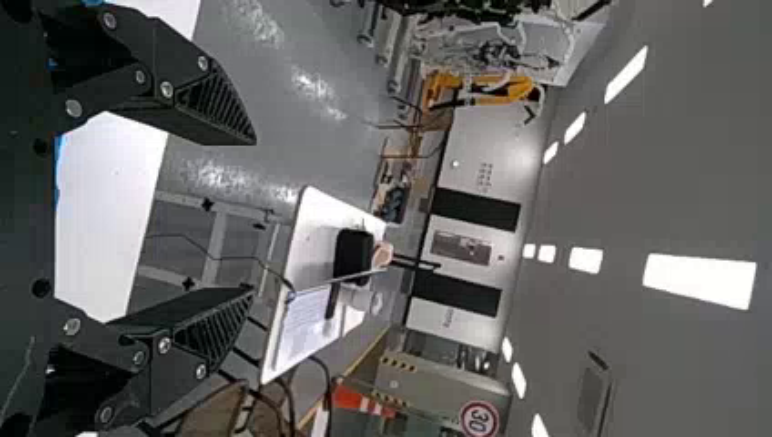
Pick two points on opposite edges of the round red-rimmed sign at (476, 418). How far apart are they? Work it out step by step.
True size ~ 41.3 cm
Endpoints: (461, 418), (497, 418)
Size in the image = 497 - 461 = 36 px
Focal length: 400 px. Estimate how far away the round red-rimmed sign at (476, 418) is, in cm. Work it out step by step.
Depth = focal length * true size / size in the image = 400 * 41.3 / 36 = 458.9 cm
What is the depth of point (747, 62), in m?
2.639
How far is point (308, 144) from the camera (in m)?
2.792
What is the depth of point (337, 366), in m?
5.236
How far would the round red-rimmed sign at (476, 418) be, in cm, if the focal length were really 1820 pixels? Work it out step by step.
Depth = focal length * true size / size in the image = 1820 * 41.3 / 36 = 2087.9 cm
